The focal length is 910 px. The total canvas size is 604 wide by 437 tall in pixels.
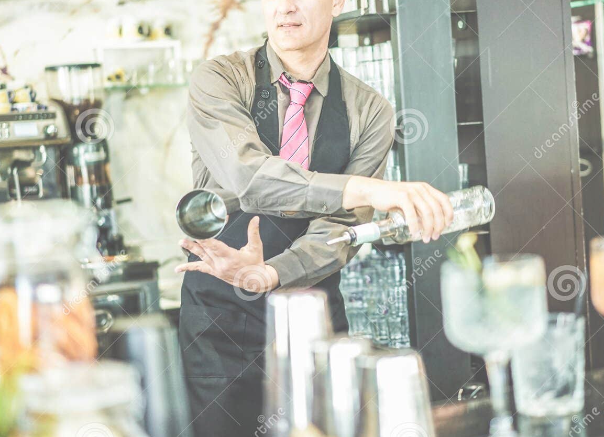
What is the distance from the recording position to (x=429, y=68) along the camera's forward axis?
298 cm

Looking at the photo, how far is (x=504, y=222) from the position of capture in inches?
119

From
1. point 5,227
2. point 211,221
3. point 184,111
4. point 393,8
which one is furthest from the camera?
point 184,111

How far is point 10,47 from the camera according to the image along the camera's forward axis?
12.1 ft

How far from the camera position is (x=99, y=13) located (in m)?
3.81

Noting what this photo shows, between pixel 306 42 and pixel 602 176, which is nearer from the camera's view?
pixel 306 42

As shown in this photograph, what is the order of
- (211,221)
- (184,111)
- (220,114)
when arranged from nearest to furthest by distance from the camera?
(211,221)
(220,114)
(184,111)

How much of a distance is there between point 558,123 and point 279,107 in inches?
46.1

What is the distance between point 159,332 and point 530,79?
8.73ft

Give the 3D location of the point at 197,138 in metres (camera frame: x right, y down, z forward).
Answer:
(-0.25, -0.19, 2.17)

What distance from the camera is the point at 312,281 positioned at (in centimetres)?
219

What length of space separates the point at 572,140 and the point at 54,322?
2.77 meters

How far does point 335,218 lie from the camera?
2.27 metres

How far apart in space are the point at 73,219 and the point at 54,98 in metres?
2.43

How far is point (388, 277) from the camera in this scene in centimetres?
305

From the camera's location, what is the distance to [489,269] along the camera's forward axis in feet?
3.64

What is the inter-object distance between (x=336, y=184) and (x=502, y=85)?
4.45 feet

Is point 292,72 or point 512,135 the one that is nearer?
point 292,72

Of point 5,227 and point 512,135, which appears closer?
point 5,227

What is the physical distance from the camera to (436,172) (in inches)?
118

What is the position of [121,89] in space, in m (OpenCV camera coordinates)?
(-0.76, -0.54, 3.84)

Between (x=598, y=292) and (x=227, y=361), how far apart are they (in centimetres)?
109

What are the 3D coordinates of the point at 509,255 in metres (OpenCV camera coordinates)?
(0.69, 0.12, 2.97)
